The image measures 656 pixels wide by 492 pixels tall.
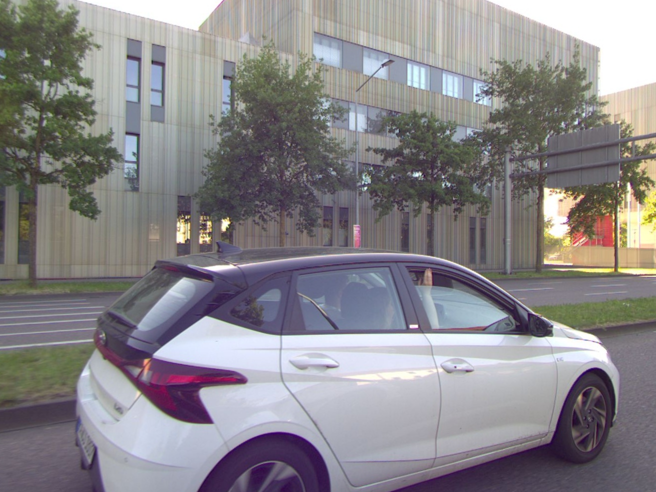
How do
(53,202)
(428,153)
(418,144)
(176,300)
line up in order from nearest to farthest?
1. (176,300)
2. (53,202)
3. (418,144)
4. (428,153)

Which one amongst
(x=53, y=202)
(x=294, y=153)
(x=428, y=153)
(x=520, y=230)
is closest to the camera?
(x=294, y=153)

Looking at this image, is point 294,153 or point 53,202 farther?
point 53,202

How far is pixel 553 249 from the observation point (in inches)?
1874

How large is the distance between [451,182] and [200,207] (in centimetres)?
1545

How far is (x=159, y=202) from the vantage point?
1033 inches

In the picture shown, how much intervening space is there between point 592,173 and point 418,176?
9.44 m

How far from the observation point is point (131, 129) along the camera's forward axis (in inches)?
998

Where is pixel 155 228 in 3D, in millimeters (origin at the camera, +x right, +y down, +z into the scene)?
(-9379, -929, 26102)

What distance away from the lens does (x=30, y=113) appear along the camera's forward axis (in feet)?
60.7

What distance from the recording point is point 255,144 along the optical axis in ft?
65.2

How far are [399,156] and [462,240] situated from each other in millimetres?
13562

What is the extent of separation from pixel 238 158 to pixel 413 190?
1129cm

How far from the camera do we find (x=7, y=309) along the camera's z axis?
11.0 meters

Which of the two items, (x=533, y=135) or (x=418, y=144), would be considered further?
(x=533, y=135)

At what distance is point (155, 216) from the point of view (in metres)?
26.1

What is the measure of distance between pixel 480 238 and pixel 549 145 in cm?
1265

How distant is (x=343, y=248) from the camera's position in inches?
1316

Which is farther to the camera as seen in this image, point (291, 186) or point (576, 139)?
point (576, 139)

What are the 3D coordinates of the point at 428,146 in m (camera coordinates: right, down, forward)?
(5.30, -5.09, 26.49)

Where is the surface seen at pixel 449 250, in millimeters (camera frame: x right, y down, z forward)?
(9496, 307, 39515)

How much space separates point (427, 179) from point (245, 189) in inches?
415

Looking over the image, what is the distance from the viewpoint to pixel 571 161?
95.2 feet
